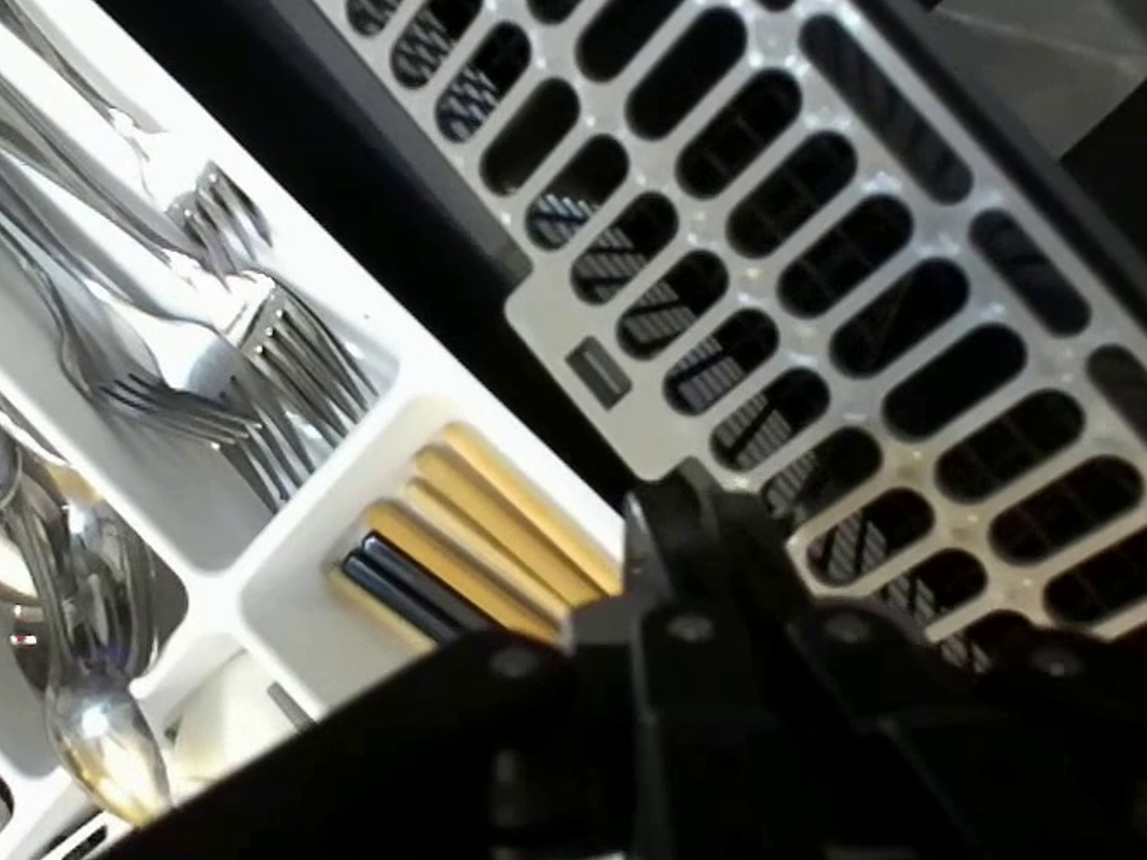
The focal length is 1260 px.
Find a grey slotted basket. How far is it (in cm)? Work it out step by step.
Pixel: (811, 312)
Edges: (604, 433), (956, 121)
Size in the image = √((956 - 604)² + (433 - 121)²) = 470 px
True size ≈ 7.6 cm
Depth = focal length × true size / size in the image = 1260 × 7.6 / 470 = 20.4 cm
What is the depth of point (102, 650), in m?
0.374
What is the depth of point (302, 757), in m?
0.106
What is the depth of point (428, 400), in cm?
33.6
